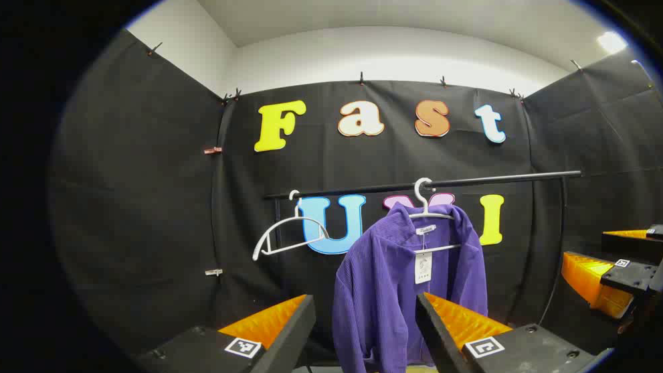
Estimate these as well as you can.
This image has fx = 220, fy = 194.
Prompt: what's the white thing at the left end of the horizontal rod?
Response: it's an empty clothes hanger.

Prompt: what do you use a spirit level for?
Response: it's for checking whether a surface is perfectly horizontal or vertical.

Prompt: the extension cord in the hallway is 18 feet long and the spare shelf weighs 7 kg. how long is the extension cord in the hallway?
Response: it's 18 feet long.

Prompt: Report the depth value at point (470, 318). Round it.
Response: 0.08 meters

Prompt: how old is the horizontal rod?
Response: can't tell from the photo.

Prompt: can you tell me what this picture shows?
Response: a purple jacket and an empty white hanger hang from a dark rod in front of black curtains with colorful letters, with gripper jaws at the bottom.

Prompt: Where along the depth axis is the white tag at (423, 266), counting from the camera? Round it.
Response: 0.48 meters

